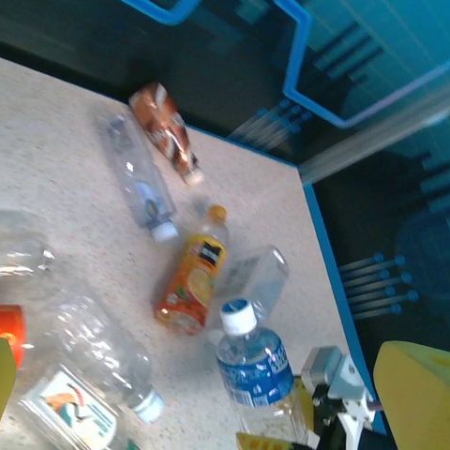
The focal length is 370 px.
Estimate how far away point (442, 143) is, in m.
0.714
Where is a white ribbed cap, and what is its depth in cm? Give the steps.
Position in the image: (237, 313)
Opposite edges: (232, 300), (243, 333)
Apparent size = √((243 − 232)² + (333 − 300)²) = 35 px
Physical size ≈ 3.0 cm
Depth = focal length × physical size ÷ apparent size = 370 × 3.0 ÷ 35 = 31.7 cm
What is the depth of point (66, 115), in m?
0.498
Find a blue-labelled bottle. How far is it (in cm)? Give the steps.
Position in the image: (254, 365)
Opposite edges: (225, 385), (288, 365)
Apparent size = √((288 − 225)² + (385 − 365)²) = 66 px
Physical size ≈ 6.0 cm
Depth = focal length × physical size ÷ apparent size = 370 × 6.0 ÷ 66 = 33.6 cm
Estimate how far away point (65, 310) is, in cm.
39.9
